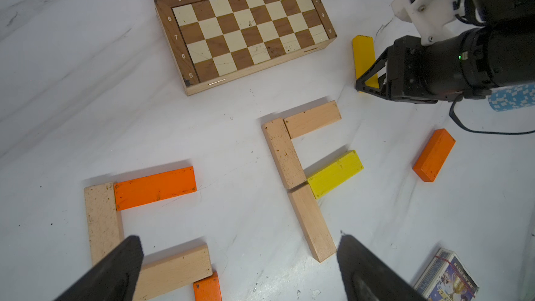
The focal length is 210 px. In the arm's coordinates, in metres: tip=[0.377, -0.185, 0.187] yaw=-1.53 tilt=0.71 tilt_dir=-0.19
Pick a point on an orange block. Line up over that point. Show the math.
Orange block: pixel (144, 190)
Spot straight below the gripper: (213, 205)
Gap right in the image ≈ -0.081 m
Gap up in the image ≈ 0.018 m
Image right, in the arm's axes = (cos(yaw), sin(yaw)) = (cos(-1.53), sin(-1.53)) = (0.041, -0.999)
Image up, in the arm's axes = (-sin(yaw), cos(yaw)) = (0.999, 0.041)
Move = gap right · image right + gap up · image up = -0.081 · (0.041, -0.999) + 0.018 · (0.999, 0.041) = (0.015, 0.082) m
Target = tip + move = (0.377, -0.185) + (0.015, 0.082) = (0.392, -0.103) m
Length of the move = √(0.015² + 0.082²) = 0.083 m
Already lined up (within 0.02 m)? 0.083 ≥ 0.02, so no
